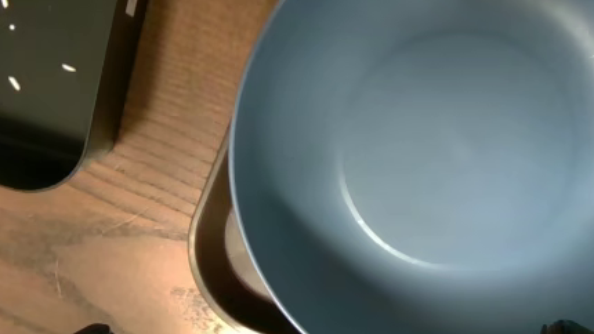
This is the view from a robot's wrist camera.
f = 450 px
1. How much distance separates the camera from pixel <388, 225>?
around 217 mm
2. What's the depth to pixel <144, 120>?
around 222 mm
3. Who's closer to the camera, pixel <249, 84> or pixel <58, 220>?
pixel <249, 84>
